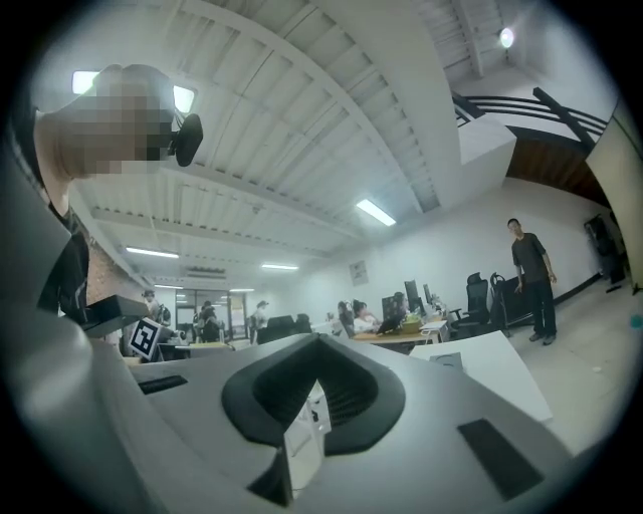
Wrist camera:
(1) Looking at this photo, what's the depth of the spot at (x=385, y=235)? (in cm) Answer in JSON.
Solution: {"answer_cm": 403}
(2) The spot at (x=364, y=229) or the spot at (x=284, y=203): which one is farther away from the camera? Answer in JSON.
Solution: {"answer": "spot at (x=364, y=229)"}
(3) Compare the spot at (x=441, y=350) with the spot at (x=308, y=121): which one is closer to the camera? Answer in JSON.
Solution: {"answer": "spot at (x=441, y=350)"}
